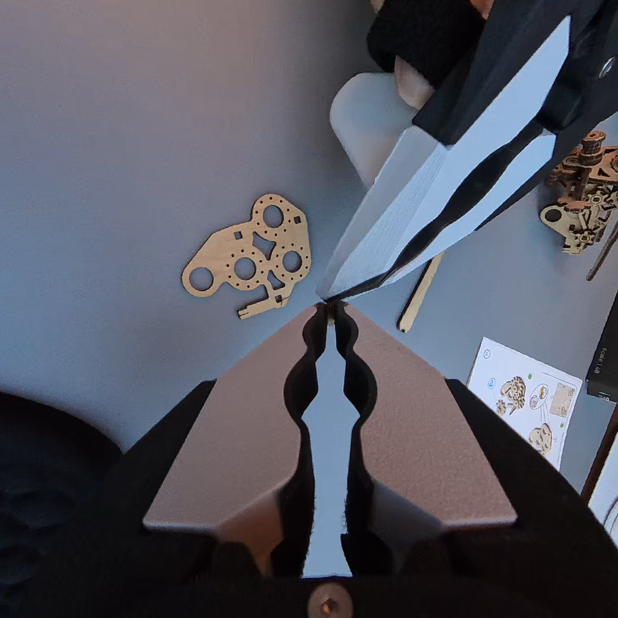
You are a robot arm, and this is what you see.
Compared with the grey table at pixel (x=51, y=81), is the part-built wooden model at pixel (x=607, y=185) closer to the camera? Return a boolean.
false
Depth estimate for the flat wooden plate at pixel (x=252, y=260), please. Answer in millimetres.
183 millimetres
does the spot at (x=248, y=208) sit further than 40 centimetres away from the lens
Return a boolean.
false
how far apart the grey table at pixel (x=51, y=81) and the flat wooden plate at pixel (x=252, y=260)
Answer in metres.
0.092 metres
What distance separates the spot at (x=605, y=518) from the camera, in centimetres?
36.2 centimetres
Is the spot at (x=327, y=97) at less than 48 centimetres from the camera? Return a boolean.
true
